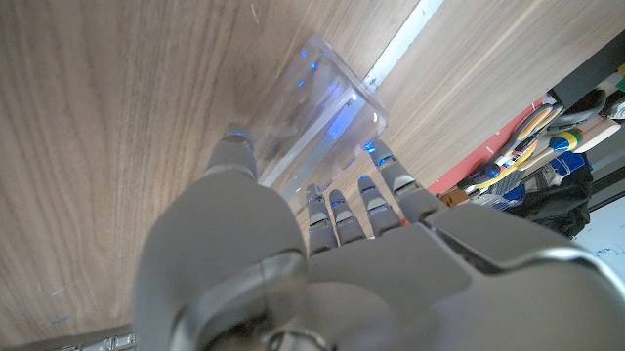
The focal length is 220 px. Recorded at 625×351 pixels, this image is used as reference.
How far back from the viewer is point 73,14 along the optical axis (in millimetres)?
100

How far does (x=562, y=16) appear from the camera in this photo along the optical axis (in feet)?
0.665

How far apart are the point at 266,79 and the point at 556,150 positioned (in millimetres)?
827

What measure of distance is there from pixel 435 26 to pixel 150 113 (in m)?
0.214

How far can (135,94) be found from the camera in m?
0.132

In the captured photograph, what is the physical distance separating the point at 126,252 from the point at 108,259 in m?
0.021

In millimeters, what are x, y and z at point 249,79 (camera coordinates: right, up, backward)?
(-44, 67, -148)

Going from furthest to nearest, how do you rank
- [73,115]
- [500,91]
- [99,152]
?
[500,91], [99,152], [73,115]

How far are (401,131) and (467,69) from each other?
77mm

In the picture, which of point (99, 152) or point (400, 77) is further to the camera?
point (400, 77)

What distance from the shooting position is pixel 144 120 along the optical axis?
14.5 cm

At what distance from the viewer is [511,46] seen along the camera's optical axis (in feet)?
0.684

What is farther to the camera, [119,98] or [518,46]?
[518,46]

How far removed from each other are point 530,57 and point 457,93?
0.271ft

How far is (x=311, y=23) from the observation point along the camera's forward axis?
0.446 feet

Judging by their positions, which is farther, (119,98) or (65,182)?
(65,182)

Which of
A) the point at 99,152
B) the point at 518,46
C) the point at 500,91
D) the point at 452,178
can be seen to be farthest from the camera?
the point at 452,178

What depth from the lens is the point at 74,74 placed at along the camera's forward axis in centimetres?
11.6

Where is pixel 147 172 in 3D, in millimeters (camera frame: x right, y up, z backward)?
(-134, 11, -175)

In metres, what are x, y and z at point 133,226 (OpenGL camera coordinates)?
(-0.179, -0.037, -0.215)

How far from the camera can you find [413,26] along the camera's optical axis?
0.160 m

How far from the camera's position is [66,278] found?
0.786 ft

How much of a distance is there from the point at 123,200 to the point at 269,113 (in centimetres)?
14.7
